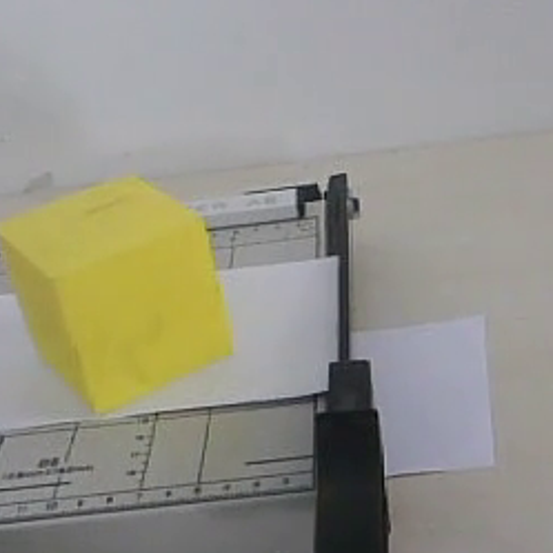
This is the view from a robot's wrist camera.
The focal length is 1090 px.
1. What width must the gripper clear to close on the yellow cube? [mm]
79 mm
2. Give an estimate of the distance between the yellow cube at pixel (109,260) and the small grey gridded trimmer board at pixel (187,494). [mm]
88 mm
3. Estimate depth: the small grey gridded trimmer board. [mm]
368 mm
